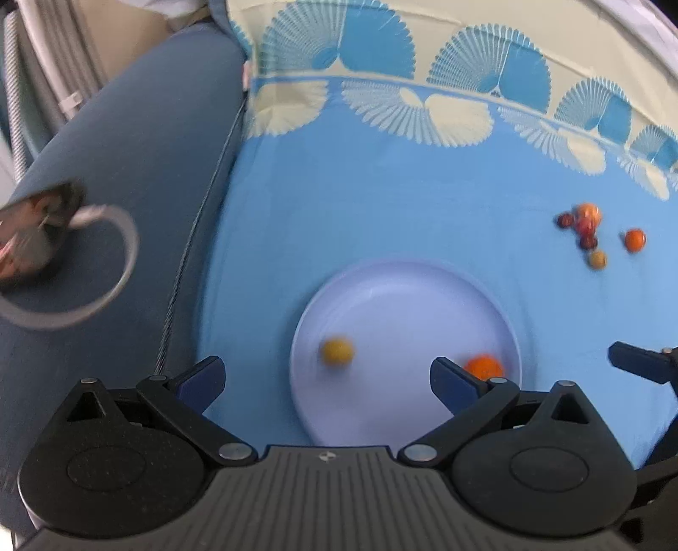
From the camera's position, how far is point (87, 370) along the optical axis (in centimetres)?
14.2

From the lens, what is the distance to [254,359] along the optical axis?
0.259 m

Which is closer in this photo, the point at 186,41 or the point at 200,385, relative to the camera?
the point at 200,385

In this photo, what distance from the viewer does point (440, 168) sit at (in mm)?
396

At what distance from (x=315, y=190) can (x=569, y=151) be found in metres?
0.503

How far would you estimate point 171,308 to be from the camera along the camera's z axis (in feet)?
0.790

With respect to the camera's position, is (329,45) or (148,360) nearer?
(148,360)

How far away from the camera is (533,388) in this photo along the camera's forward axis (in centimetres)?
24.3

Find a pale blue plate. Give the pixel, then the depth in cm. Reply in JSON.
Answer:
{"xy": [407, 293], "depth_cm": 28.8}

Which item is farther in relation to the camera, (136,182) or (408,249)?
(408,249)

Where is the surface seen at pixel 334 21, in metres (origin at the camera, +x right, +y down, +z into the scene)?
(0.008, -0.424, 0.379)

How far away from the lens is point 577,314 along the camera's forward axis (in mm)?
281

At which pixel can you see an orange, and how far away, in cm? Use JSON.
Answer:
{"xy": [483, 367], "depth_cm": 23.2}

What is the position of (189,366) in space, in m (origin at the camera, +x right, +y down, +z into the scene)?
(-0.117, 0.069, 0.239)

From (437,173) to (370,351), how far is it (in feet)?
0.875

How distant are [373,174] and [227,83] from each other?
9.80 inches

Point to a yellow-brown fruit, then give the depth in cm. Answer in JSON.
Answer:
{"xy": [336, 351], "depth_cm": 24.8}

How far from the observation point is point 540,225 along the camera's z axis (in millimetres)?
347

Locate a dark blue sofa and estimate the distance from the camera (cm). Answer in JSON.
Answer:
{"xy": [126, 168], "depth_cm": 20.4}

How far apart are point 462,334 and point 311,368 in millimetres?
140

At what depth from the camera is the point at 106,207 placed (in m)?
0.179
